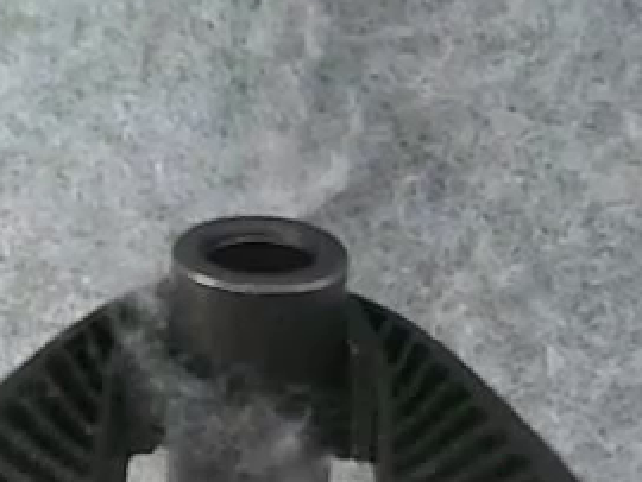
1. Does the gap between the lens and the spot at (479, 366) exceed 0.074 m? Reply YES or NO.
YES.
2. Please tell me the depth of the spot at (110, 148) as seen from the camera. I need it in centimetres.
16.1 cm.
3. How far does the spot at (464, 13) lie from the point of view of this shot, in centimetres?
15.4 cm.
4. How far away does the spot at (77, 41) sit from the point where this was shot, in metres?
0.157 m.
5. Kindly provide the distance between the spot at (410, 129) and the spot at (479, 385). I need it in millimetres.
57 mm.
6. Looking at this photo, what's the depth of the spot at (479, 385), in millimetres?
111 mm.
